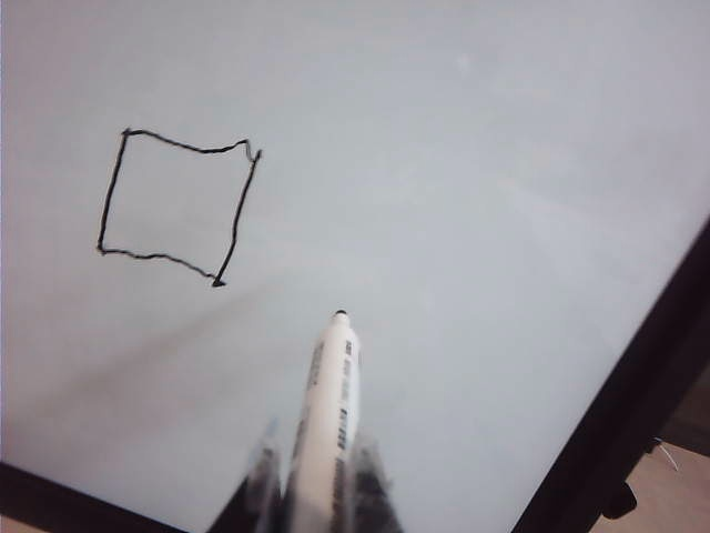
How much distance lies between point (x=375, y=116) and point (x=145, y=213), point to point in millimeters? Reply in plain English.
Roughly 151 millimetres.
How much distance lies between point (x=683, y=511) and point (x=118, y=184), point to point in millimeters? Reply in plain English.
Roughly 2048 millimetres.
How much distance lies between point (x=348, y=48) and point (x=119, y=181), point to point in millimeters? Reply in plain English.
Roughly 156 millimetres.
Tell me how far into the scene point (x=145, y=213) sits, measured from the camera. Report lengths in millimeters. Reply in plain English.
It's roughly 306 millimetres from the lens.
How much distance separates the camera from point (x=119, y=181) in millimeters? Reply in plain English.
Somewhere near 301 millimetres.
Give me the range from the camera to point (x=375, y=116). Report lengths in millimeters. Reply in plain English.
It's 267 millimetres away.
